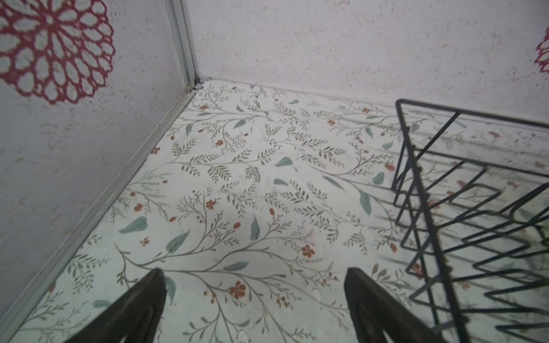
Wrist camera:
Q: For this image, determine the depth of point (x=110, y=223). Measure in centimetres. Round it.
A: around 25 cm
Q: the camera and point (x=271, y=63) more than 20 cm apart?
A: yes
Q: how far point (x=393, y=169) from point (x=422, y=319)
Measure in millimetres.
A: around 192 mm
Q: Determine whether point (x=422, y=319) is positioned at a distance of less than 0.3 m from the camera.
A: yes
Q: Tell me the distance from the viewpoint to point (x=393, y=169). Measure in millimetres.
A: around 312 mm
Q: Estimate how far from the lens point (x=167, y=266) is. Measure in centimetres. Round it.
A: around 22 cm
